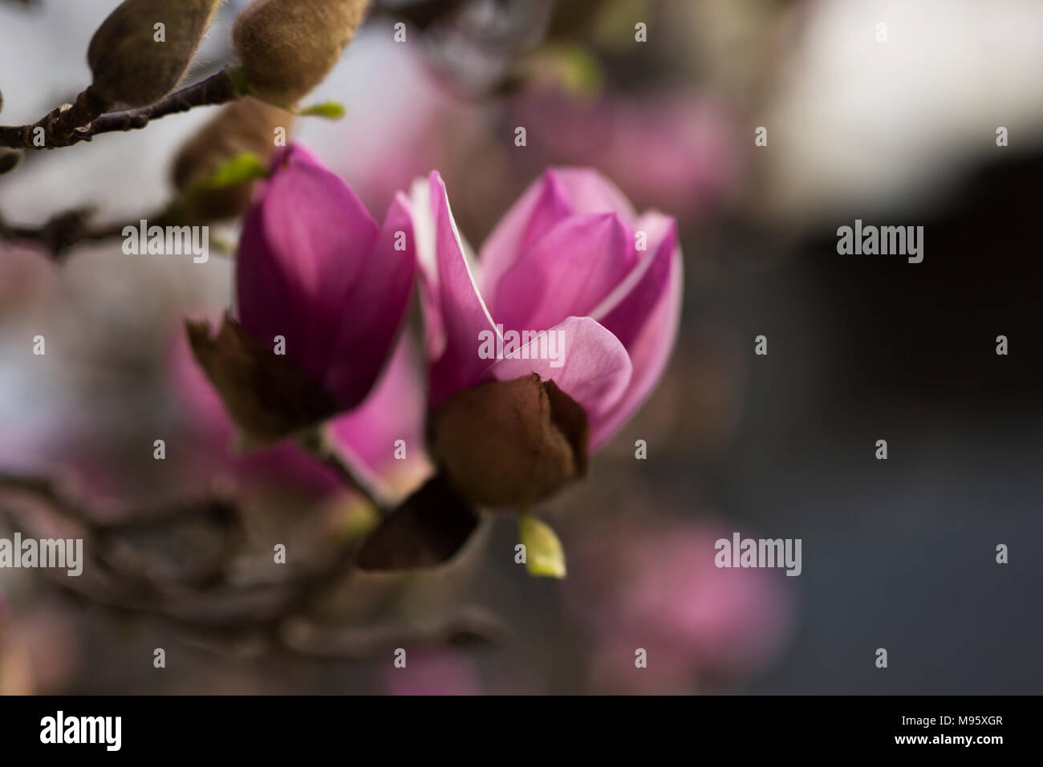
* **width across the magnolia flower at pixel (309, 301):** 4.0 cm.
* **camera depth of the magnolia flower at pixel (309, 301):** 33.1 cm.
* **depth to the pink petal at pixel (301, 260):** 32.5 cm.
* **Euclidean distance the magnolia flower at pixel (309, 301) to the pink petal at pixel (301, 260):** 1.1 cm.
